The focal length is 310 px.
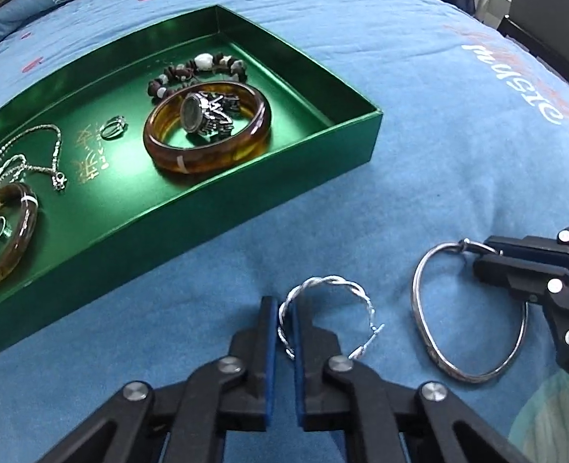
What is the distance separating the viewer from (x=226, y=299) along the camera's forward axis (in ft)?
0.398

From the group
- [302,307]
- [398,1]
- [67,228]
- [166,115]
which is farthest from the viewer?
[398,1]

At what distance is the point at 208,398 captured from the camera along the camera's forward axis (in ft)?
0.214

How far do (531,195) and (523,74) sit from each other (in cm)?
21.7

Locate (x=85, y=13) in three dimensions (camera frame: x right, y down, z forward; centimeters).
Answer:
(-43.6, -47.2, 42.7)

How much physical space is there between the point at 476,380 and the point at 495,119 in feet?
0.636

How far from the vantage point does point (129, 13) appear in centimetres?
35.5

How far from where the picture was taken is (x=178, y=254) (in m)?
0.130

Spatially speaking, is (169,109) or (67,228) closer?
(67,228)

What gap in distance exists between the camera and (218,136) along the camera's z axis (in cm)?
16.8

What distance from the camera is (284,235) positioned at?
0.136 meters

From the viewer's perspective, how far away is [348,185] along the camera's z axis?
0.151m

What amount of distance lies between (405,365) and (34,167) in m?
0.257

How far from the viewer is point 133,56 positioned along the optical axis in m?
0.224

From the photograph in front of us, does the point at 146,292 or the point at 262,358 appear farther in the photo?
the point at 146,292

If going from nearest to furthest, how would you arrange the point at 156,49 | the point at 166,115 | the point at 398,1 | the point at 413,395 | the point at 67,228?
the point at 413,395, the point at 67,228, the point at 166,115, the point at 156,49, the point at 398,1

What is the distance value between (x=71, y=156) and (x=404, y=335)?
226 mm

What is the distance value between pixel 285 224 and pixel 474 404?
0.120 metres

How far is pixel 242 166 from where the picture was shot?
0.372 feet

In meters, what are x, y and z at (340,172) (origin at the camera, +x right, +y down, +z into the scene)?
(0.028, -0.030, 0.152)

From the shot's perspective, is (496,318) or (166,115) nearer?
(496,318)

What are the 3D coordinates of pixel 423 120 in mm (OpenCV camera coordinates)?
(94, -74, 181)

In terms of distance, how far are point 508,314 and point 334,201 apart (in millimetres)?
106
